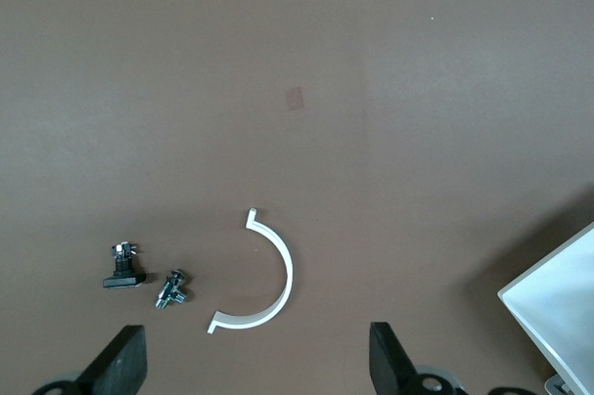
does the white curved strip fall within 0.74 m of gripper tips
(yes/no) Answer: Yes
